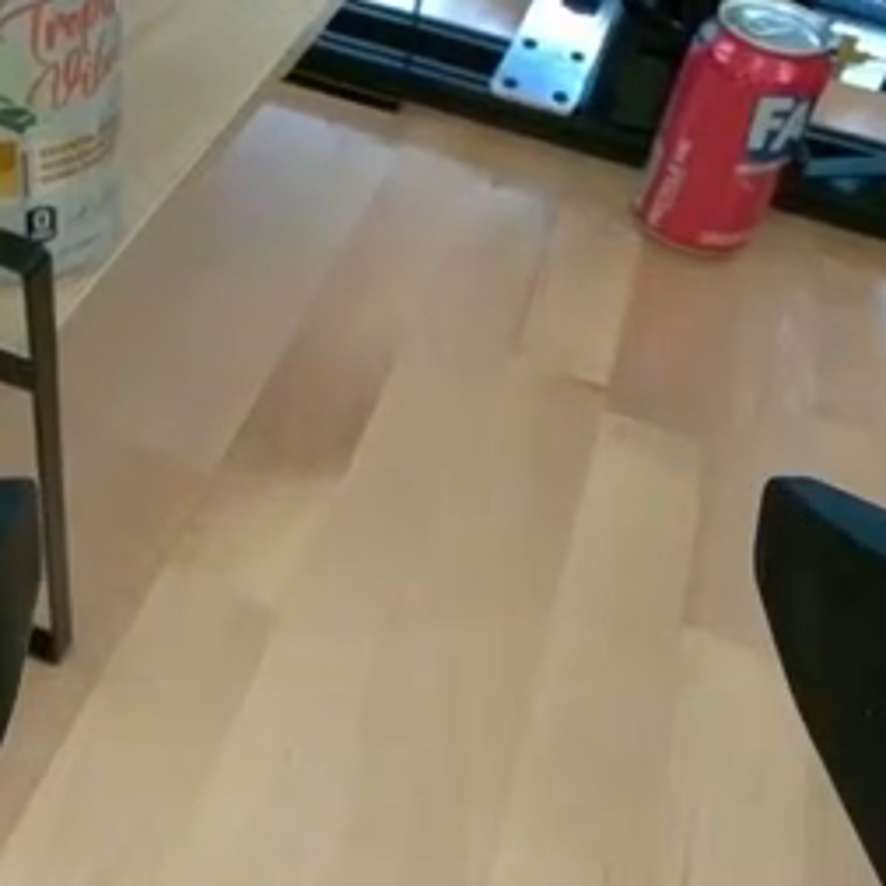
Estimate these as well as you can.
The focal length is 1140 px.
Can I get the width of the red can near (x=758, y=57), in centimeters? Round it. 6 cm
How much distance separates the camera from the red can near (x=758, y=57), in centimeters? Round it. 52 cm
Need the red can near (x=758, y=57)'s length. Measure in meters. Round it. 0.13 m
